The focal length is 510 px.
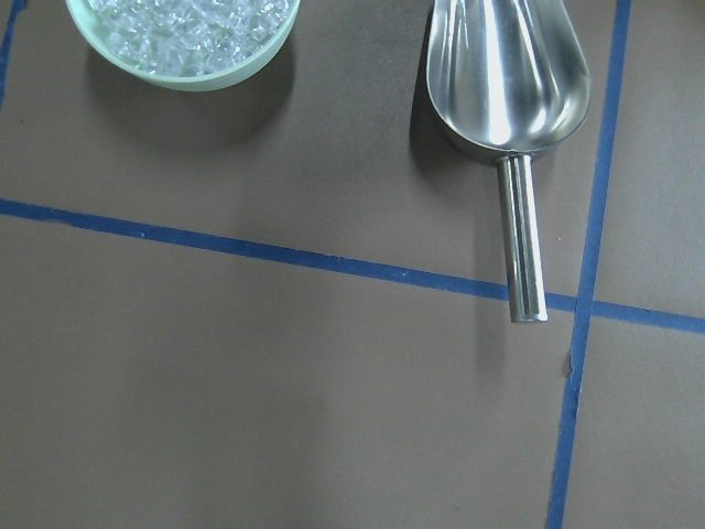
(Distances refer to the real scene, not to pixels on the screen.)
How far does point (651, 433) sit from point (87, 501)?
0.355 meters

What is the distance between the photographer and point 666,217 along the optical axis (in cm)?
33.6

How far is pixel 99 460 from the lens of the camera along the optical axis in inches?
12.35

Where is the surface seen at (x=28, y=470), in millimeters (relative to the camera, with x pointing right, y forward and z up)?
(-201, 312, -128)

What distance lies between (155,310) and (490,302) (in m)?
0.213

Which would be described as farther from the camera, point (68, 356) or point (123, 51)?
point (68, 356)

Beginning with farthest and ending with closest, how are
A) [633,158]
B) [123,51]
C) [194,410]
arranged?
[633,158], [194,410], [123,51]

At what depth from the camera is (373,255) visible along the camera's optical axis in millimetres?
328

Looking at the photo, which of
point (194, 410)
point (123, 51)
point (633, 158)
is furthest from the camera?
point (633, 158)

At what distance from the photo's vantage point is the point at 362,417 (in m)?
0.320

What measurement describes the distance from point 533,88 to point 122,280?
11.15 inches

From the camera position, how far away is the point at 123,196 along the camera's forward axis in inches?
12.87

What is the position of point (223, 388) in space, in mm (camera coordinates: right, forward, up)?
(-82, 319, -79)

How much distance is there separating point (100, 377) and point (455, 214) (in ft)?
0.811

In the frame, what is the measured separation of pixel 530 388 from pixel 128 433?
25.3 centimetres

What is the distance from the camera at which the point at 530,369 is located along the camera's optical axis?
32.5 centimetres

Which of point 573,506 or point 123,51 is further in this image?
point 573,506

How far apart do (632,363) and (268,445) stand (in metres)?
0.238

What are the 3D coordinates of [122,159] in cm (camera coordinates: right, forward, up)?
(-14.9, 32.9, 6.7)

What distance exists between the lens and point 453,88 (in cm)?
31.2

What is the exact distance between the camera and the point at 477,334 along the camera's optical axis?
1.069 feet

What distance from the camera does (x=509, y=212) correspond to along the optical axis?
286 mm
